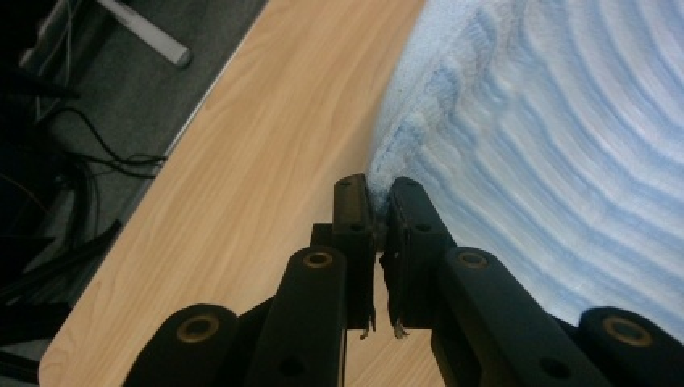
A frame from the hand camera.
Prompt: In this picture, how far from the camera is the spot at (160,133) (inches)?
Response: Somewhere near 52.3 in.

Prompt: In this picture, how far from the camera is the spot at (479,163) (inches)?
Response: Somewhere near 8.8 in.

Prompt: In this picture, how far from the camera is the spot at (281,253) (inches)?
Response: Somewhere near 11.1 in.

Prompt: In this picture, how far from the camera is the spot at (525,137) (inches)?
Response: Somewhere near 8.6 in.

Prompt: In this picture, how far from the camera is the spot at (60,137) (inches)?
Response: Somewhere near 59.6 in.

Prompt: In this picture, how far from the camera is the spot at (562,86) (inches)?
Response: Somewhere near 8.5 in.

